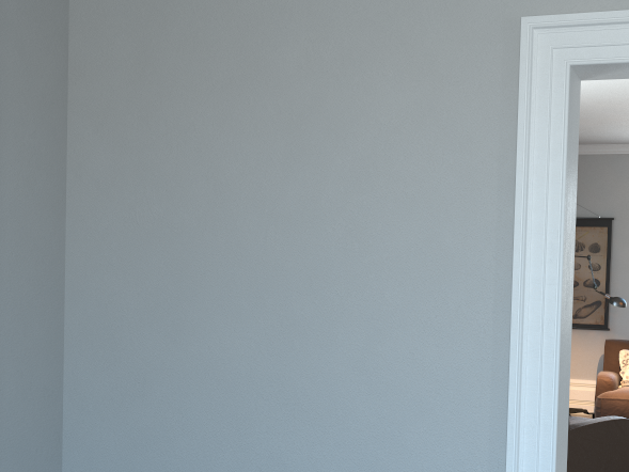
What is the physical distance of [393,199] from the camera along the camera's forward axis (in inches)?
110

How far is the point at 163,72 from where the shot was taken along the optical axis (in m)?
3.11

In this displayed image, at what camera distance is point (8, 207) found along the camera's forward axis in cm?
298

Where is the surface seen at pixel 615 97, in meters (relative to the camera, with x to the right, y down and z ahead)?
(2.17, -1.00, 6.83)

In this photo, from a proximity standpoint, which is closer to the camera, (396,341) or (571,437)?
(396,341)

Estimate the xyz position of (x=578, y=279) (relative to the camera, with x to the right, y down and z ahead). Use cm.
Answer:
(268, 44, 953)

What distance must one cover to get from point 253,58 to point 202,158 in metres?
0.35

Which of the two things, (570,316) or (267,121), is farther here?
(267,121)

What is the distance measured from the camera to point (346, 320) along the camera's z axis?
283 centimetres

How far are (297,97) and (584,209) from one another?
722 centimetres

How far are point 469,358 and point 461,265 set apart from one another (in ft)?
0.88

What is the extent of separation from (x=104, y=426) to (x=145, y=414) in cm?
17

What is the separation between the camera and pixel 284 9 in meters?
2.94

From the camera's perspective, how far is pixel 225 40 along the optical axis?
9.91ft

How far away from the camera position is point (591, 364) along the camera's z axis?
31.1ft

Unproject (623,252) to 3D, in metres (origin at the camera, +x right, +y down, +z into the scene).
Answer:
(3.10, 0.16, 9.41)

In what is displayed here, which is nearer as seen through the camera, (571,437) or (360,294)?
(360,294)

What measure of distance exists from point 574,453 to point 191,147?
374cm

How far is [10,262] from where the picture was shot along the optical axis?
299 centimetres

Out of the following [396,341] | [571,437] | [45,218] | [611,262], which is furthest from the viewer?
[611,262]

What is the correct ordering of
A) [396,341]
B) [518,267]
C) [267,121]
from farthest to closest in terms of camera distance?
[267,121]
[396,341]
[518,267]

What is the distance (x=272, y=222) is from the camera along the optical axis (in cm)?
294

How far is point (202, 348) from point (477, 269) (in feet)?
3.05
